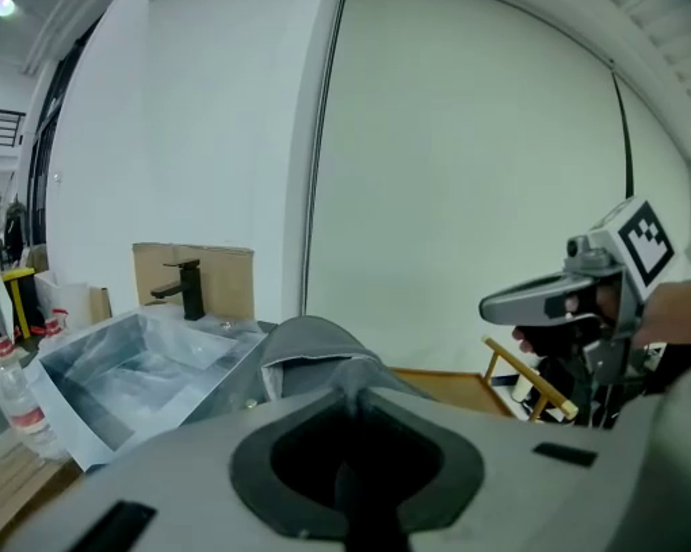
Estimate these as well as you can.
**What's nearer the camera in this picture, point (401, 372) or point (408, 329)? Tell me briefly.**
Closer: point (401, 372)

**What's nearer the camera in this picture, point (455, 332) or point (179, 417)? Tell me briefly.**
Closer: point (179, 417)

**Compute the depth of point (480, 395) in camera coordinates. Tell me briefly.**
Around 496 millimeters.

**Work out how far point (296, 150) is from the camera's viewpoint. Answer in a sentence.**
I'd say 525 millimeters.

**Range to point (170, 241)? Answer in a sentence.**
I'd estimate 585 millimeters.

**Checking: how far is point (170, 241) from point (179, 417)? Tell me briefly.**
Somewhere around 622 millimeters.

